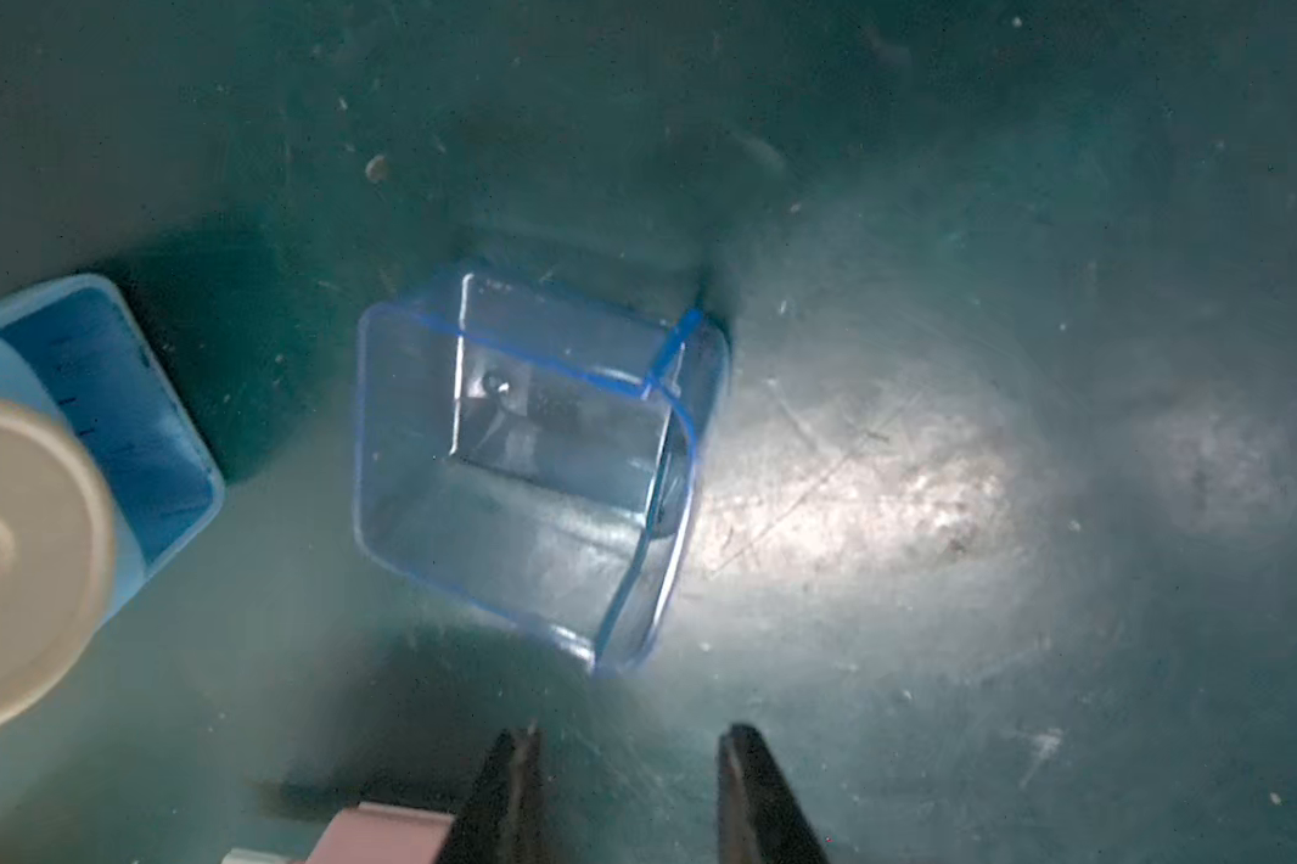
the tray aperture needed: 7.6 cm.
lens-to-tray distance: 17.2 cm.
